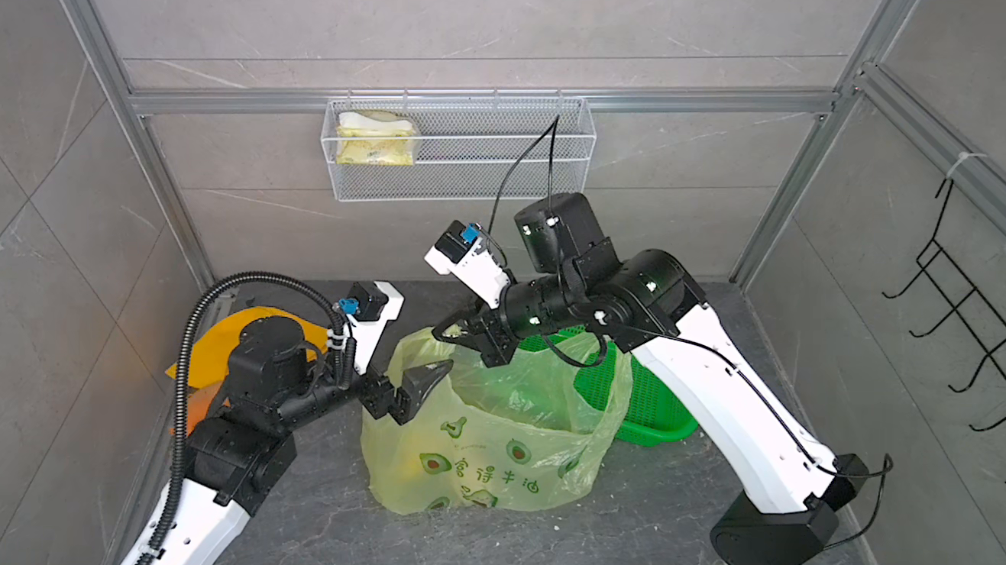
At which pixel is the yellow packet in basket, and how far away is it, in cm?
(355, 145), 88.0 cm
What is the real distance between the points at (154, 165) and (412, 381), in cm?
75.0
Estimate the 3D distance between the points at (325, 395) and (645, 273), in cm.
32.3
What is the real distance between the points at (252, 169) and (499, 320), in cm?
70.0
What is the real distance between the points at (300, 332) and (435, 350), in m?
0.201
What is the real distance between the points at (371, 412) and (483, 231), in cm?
22.6
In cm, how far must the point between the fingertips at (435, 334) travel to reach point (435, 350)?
2.0
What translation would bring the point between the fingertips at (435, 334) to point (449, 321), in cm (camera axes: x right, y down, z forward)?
1.7, -1.6, -3.4
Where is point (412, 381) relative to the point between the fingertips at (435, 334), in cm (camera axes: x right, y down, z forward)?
-2.1, 4.6, -9.0
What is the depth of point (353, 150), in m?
0.881
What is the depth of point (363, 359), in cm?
56.5
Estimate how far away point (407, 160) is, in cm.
87.7
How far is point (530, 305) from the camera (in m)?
0.555
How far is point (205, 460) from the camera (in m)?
0.481
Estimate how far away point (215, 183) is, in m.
1.082
